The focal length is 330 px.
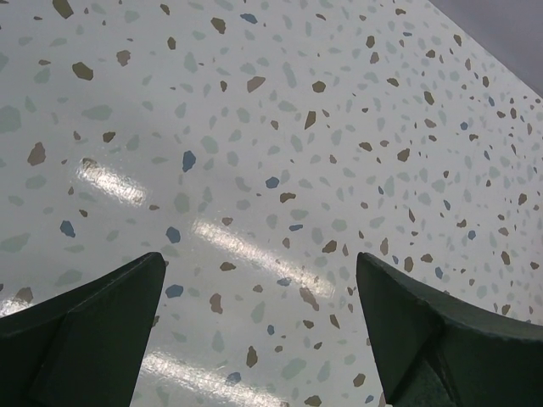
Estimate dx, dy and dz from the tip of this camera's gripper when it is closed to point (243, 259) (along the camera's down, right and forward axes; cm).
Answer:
(2.9, -2.5, 18.0)

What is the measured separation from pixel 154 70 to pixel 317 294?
28.2 centimetres

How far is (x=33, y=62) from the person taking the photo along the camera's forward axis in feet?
0.940

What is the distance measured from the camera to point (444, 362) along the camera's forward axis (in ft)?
0.240

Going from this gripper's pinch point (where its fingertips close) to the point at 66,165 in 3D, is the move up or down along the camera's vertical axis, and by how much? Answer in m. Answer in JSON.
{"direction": "up", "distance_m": 0.059}

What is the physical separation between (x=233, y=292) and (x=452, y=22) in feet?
1.674

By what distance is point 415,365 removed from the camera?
88 mm

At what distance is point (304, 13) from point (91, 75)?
25.4cm

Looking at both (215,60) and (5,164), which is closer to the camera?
(5,164)

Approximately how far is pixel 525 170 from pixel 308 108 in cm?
37.8

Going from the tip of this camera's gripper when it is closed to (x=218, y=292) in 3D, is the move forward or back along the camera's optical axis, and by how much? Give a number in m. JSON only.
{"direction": "forward", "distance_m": 0.166}

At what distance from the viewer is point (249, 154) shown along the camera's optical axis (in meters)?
0.347

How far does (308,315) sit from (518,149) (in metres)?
0.433

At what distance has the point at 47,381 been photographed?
73mm

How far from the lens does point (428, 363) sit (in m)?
0.081

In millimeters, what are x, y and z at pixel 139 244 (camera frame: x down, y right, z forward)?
(34, -123, 296)

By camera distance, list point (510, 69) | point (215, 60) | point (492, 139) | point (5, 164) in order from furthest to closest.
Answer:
1. point (510, 69)
2. point (492, 139)
3. point (215, 60)
4. point (5, 164)

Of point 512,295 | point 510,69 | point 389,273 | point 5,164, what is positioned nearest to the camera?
point 389,273

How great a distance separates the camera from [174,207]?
312mm

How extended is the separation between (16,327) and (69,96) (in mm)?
285

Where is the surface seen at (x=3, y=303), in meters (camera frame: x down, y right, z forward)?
(0.075, -0.212, 0.254)

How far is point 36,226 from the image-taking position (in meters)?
0.270

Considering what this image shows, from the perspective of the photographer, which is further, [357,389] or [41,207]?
[357,389]

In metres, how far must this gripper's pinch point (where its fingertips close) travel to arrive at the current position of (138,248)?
0.188

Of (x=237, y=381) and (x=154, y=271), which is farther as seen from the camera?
(x=237, y=381)

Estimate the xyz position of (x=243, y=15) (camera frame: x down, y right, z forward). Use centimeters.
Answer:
(-21.4, -3.8, 36.9)

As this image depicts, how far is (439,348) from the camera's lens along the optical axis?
76 millimetres
